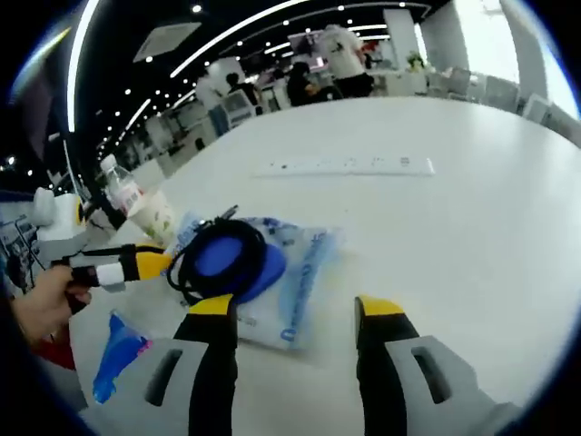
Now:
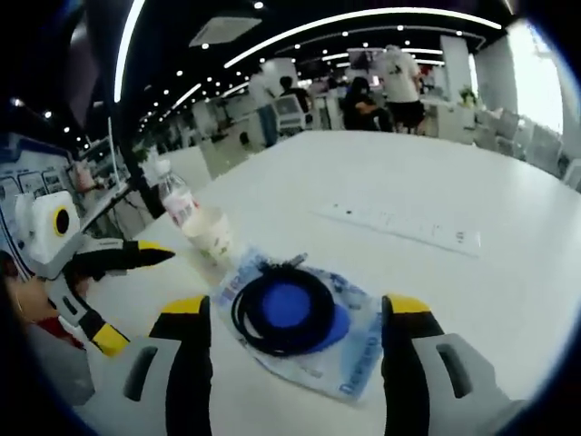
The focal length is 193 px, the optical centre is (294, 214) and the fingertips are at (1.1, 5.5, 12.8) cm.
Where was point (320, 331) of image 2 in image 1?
[251, 274]
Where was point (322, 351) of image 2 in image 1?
[257, 297]
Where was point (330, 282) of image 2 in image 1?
[264, 227]
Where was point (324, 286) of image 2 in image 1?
[256, 231]
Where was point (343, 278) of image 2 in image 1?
[276, 219]
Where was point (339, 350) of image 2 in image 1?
[276, 293]
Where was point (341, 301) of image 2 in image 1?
[275, 241]
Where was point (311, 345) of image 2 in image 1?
[244, 291]
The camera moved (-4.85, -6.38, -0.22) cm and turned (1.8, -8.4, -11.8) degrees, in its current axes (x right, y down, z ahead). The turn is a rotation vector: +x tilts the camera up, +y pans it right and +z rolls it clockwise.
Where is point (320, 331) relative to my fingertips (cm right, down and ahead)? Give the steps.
Same point in image 1: (251, 274)
Lens distortion: too large to triangulate
Depth by eye ≈ 15.8 cm
Right of the camera ≈ 2.5 cm
Down from the camera ≈ 11.1 cm
Offset = (right, down, depth) − fingertips = (2.5, 11.1, 15.8) − (1.1, 5.5, 12.8) = (1.4, 5.6, 3.0) cm
If I closed now, would that point be between the fingertips? no
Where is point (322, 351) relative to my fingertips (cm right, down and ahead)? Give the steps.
Same point in image 1: (257, 297)
Lens distortion: too large to triangulate
Depth by eye ≈ 14.8 cm
Right of the camera ≈ 2.7 cm
Down from the camera ≈ 12.9 cm
Offset = (right, down, depth) − fingertips = (2.7, 12.9, 14.8) − (1.1, 5.5, 12.8) = (1.6, 7.4, 2.0) cm
If I closed now, would that point be between the fingertips? no
